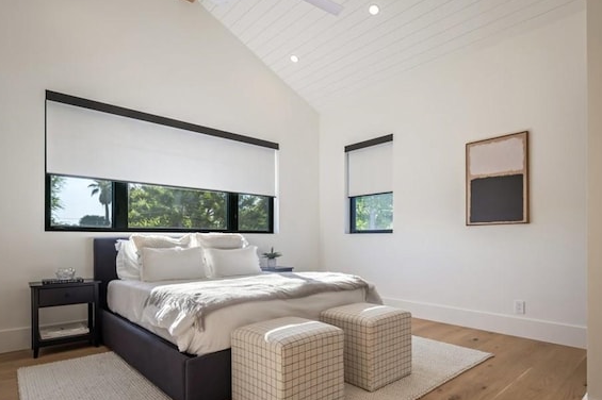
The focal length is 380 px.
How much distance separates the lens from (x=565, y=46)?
3.27 meters

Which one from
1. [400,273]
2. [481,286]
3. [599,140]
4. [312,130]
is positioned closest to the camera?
[599,140]

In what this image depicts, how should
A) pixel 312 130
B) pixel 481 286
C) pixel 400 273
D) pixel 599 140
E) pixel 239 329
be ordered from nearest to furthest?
pixel 599 140
pixel 239 329
pixel 481 286
pixel 400 273
pixel 312 130

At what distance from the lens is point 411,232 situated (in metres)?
4.41

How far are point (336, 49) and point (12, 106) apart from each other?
325 cm

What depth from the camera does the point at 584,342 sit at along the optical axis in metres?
3.07

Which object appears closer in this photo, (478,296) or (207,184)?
(478,296)

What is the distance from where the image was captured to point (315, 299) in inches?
106

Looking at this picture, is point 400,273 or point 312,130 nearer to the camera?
point 400,273

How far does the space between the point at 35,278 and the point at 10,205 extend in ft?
2.10

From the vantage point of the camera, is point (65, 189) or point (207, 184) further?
point (207, 184)

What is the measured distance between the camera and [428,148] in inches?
168

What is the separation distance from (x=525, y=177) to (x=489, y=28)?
4.77 ft

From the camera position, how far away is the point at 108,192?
3847mm

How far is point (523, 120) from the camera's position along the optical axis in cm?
352

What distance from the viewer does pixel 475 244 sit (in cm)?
383

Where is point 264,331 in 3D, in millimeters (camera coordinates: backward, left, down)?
(-2005, 190, 692)

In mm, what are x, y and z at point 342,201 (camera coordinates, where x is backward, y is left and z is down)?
(-5309, -581, 24)

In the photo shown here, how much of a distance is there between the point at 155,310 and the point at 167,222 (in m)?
1.86

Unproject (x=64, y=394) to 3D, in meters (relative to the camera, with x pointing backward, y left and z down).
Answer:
(-2.30, 1.41, 1.16)

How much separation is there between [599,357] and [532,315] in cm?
185

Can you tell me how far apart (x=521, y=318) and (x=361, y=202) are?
92.9 inches

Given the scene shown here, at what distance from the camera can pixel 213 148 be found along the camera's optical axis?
4.63 metres
